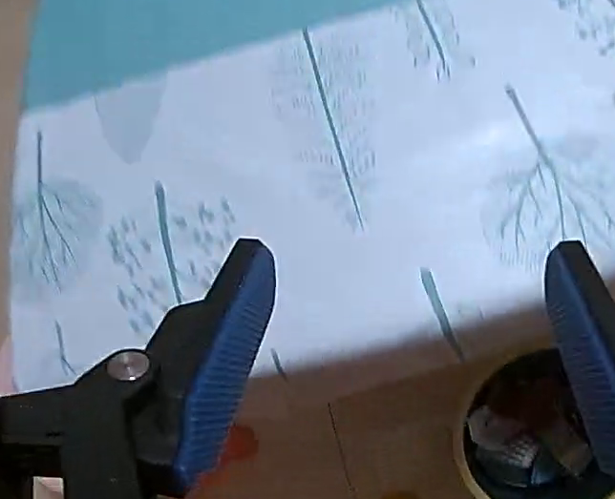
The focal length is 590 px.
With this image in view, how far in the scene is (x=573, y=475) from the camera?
785 millimetres

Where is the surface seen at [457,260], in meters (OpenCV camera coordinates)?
(0.082, 0.008, 0.320)

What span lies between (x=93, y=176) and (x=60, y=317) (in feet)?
0.335

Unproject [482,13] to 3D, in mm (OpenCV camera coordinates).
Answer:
(119, -159, 365)

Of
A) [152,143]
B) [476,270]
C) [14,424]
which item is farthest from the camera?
[152,143]

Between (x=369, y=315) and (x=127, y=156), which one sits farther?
(x=127, y=156)

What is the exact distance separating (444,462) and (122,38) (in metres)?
0.825

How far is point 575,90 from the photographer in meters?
0.332

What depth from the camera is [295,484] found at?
100.0cm

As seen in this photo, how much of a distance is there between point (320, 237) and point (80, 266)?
0.166m

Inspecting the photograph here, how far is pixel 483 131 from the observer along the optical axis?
0.339 meters

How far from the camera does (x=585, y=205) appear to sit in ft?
1.017

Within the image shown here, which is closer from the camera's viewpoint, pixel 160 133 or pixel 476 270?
pixel 476 270

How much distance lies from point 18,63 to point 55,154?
1324 mm

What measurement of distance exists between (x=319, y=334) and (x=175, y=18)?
27.0 cm

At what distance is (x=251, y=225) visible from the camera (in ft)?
1.171

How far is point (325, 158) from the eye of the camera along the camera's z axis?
1.178ft

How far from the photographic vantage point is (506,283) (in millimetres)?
310

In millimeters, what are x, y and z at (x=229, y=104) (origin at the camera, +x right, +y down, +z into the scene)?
(-54, -96, 390)

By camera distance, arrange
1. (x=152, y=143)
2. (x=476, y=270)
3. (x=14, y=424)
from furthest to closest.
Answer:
(x=152, y=143)
(x=476, y=270)
(x=14, y=424)

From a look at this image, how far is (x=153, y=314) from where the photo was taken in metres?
0.356

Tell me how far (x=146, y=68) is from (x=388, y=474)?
31.48 inches

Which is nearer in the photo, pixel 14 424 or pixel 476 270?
pixel 14 424
